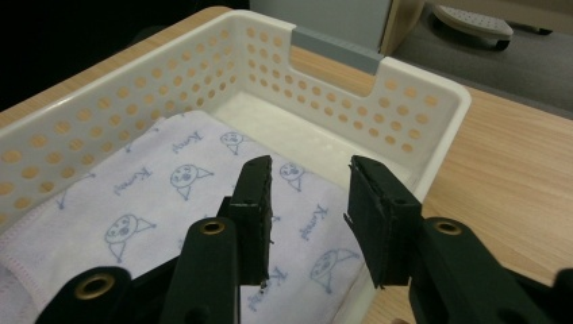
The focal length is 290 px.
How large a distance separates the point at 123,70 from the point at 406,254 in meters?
0.212

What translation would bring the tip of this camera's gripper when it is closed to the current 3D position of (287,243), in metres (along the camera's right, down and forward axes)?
(-0.008, 0.043, 0.066)

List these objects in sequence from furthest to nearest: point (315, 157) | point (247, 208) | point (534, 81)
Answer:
1. point (534, 81)
2. point (315, 157)
3. point (247, 208)

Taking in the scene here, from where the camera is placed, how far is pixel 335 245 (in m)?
0.176

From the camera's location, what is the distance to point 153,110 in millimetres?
236

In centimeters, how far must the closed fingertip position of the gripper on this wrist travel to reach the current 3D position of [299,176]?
10.0

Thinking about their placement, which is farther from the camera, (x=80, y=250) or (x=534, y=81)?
(x=534, y=81)

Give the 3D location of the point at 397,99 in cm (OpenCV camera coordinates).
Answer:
(8.3, -4.6, 21.6)

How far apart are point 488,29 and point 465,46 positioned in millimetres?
116

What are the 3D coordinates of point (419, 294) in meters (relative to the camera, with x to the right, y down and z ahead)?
(0.032, 0.032, 0.069)

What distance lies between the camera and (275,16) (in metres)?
1.403

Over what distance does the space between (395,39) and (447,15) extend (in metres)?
0.357

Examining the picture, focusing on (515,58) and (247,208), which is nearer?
(247,208)

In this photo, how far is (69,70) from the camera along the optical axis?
0.803 m

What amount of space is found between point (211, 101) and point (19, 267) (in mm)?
185

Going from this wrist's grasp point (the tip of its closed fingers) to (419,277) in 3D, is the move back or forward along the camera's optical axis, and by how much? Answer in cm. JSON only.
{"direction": "back", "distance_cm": 4.2}

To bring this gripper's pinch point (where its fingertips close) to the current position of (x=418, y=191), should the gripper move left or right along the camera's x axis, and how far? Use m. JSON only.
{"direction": "right", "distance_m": 0.052}

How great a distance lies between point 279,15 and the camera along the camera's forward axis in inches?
54.69

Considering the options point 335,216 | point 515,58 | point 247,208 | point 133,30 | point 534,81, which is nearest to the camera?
point 247,208

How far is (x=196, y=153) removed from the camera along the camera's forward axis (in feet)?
0.730

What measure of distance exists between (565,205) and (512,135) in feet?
0.253

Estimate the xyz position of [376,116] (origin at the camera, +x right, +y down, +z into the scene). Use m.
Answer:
(0.073, -0.036, 0.236)

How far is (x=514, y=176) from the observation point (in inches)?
9.70

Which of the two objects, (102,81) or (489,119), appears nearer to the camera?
(102,81)

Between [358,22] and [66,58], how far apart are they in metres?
1.060

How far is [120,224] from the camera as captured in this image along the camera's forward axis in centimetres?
18.2

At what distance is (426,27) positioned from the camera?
158.1 centimetres
